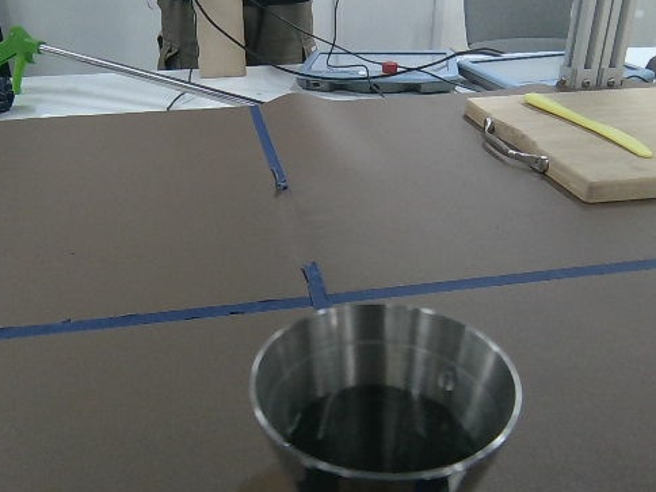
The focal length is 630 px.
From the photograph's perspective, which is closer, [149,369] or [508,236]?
[149,369]

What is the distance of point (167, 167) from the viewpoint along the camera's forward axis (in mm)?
531

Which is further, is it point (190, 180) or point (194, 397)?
point (190, 180)

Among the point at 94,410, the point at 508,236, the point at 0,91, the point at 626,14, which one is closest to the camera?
the point at 94,410

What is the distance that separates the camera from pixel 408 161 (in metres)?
0.540

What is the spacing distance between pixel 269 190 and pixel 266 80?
80.4cm

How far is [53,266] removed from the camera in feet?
1.257

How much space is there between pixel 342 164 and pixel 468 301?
0.727ft

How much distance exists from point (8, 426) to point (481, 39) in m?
2.141

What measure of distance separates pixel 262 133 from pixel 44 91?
29.20 inches

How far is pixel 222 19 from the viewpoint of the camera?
47.59 inches

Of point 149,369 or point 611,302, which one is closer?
point 149,369

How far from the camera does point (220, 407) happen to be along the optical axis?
0.275 metres

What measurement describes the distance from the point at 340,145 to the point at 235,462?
1.244 ft

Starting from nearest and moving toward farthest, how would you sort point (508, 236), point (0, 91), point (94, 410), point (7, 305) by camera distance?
point (94, 410) → point (7, 305) → point (508, 236) → point (0, 91)

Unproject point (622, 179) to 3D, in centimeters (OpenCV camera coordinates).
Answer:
(21.2, -4.8, 45.8)

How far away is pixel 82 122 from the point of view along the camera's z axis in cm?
64.5

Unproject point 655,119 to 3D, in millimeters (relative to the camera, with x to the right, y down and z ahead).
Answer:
(302, -116, 586)

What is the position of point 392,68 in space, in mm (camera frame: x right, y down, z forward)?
(115, -318, 1129)

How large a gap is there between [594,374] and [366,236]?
0.170 metres

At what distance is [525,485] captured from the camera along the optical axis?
0.785ft

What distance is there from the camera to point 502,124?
0.581m

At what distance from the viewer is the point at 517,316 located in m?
0.337
